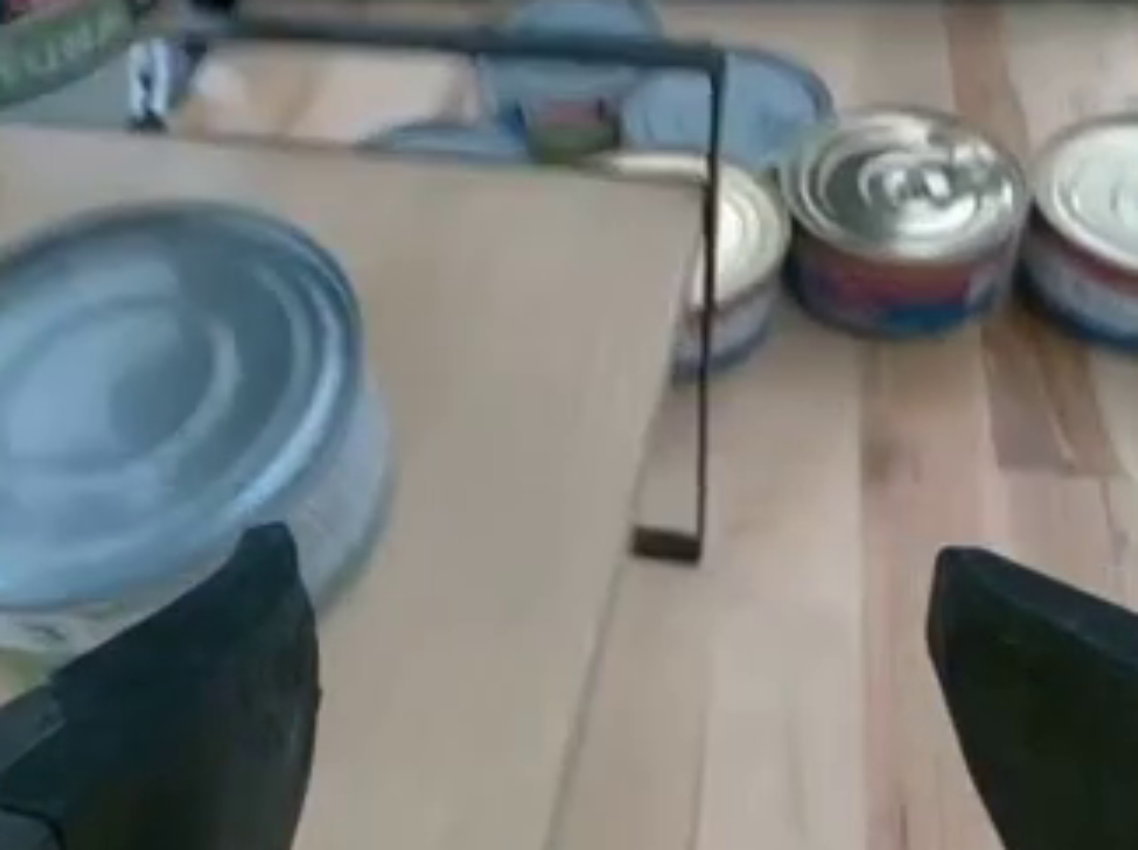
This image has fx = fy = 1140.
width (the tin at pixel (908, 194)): 77 mm
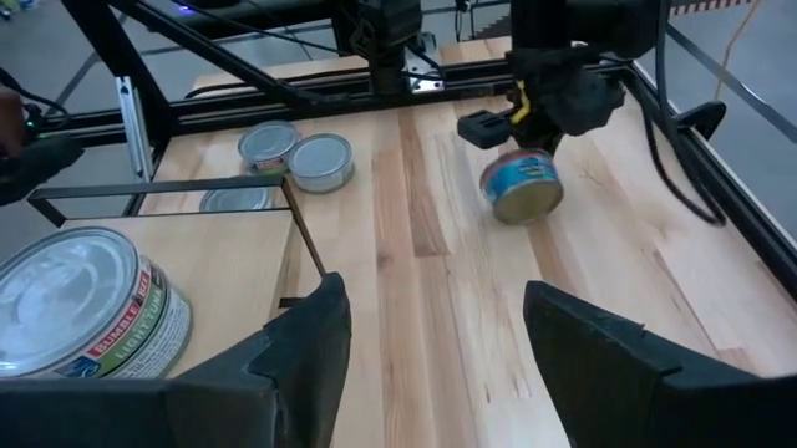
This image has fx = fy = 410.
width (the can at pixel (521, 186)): 76 mm
